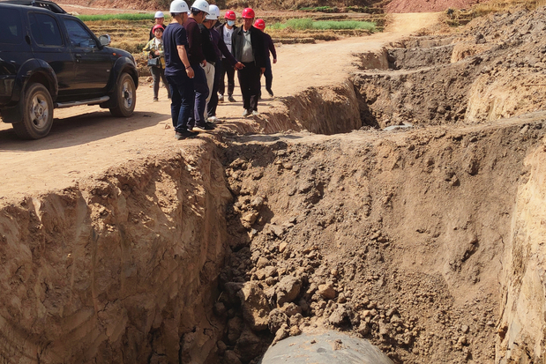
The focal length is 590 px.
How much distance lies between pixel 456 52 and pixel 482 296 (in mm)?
13543

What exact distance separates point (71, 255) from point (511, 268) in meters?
3.98

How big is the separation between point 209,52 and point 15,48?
2.59 m

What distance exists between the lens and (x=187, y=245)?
620 centimetres

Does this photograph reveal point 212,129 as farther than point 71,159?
Yes

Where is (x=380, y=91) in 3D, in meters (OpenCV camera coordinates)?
(2.67, -2.26, 14.43)

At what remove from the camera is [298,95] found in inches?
450

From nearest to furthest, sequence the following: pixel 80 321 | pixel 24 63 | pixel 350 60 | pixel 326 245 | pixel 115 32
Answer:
1. pixel 80 321
2. pixel 326 245
3. pixel 24 63
4. pixel 350 60
5. pixel 115 32

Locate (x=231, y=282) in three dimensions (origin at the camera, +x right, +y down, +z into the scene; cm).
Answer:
(-45, 108, 645)

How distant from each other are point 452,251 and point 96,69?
635 centimetres

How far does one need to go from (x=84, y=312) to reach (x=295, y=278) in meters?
2.13

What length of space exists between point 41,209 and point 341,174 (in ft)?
11.1

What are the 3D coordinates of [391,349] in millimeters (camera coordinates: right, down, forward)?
(1136, 1604, 5761)

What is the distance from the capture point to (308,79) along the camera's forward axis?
13.7m

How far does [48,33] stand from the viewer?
858 centimetres

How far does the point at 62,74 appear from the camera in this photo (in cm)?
867

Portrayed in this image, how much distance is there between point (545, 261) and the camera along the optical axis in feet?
16.0

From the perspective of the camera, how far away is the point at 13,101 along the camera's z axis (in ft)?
25.0

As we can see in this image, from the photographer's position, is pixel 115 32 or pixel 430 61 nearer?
pixel 430 61

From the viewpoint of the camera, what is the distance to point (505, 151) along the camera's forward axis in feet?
20.6

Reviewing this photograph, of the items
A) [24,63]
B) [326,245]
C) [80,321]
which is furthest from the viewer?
[24,63]

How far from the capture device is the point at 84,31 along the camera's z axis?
31.2 feet

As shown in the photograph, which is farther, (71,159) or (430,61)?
(430,61)
